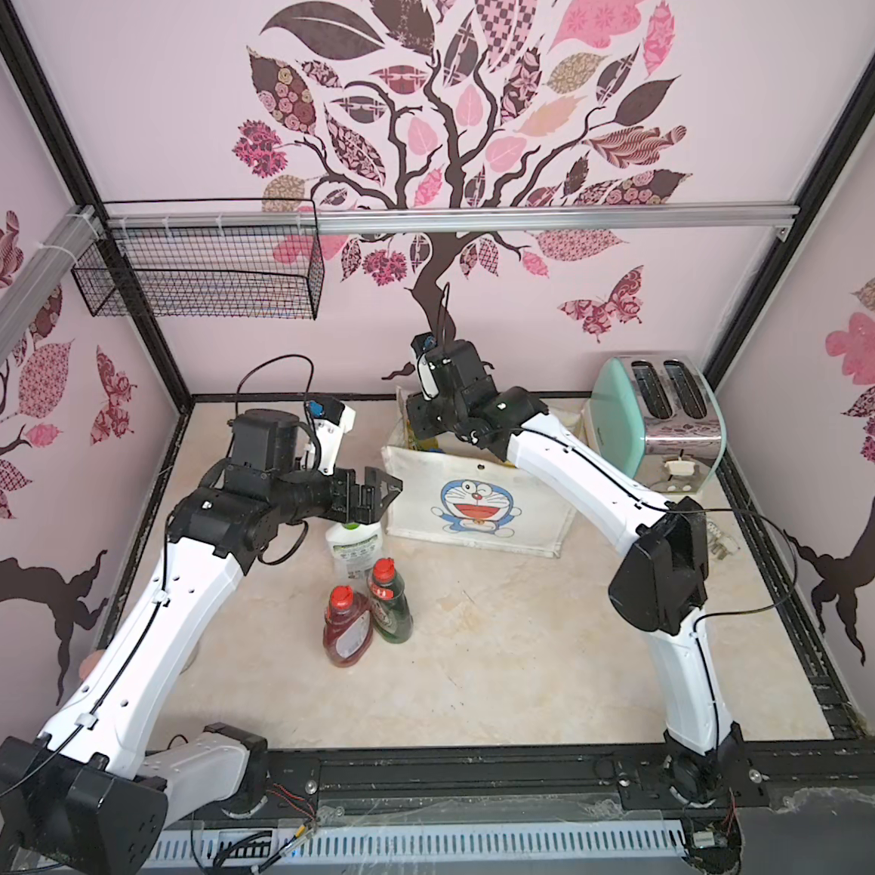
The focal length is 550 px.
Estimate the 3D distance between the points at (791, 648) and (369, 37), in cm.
112.0
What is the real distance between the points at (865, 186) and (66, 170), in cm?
125.3
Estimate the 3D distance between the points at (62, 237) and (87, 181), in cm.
11.4
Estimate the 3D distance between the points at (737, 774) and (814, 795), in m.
0.101
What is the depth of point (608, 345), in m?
1.200
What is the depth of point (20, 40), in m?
0.731
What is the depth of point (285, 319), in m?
0.905
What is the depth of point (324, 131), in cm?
85.5
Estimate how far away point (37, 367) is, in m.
0.808
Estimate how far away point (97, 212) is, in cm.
90.9
